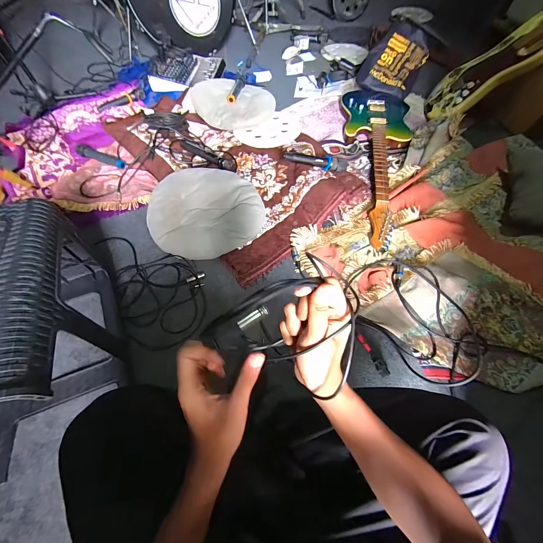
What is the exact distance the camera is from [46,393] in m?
0.315

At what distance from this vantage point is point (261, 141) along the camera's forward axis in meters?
1.037

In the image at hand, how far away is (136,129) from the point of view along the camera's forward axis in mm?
1058

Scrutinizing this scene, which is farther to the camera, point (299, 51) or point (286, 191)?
point (299, 51)

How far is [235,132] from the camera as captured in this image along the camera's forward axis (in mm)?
1063

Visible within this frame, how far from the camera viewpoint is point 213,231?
75.9 centimetres

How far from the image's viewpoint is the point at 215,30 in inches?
55.62

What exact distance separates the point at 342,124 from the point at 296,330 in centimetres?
114.5

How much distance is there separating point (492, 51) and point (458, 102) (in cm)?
23.1

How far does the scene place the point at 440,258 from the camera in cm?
74.9

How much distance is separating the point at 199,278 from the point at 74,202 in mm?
585

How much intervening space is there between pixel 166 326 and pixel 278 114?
3.305ft

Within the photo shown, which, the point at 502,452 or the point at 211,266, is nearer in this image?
the point at 502,452

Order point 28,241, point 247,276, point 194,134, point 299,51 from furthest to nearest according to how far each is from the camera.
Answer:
1. point 299,51
2. point 194,134
3. point 247,276
4. point 28,241

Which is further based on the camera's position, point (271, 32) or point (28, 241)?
point (271, 32)

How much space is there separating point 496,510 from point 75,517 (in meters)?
0.549

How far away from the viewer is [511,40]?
3.052ft

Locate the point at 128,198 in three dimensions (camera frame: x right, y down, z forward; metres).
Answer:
(-0.531, -0.272, 0.906)

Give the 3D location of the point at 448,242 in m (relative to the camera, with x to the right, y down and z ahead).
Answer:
(0.553, -0.091, 0.764)

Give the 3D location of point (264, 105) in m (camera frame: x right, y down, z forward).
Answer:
(-0.033, -0.731, 1.078)

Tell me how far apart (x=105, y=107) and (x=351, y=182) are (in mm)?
1185

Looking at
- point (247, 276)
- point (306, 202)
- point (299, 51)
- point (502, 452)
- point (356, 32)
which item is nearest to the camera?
point (502, 452)

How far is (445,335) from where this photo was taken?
2.108ft
